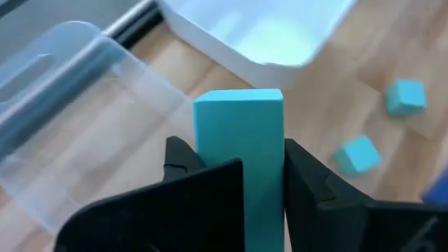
The direction the teal block @ (357, 157) must move sideways to be horizontally centred in the image is left.
In this picture, the teal block @ (357, 157) is positioned, with respect to the white bin @ (257, 11), to the right.
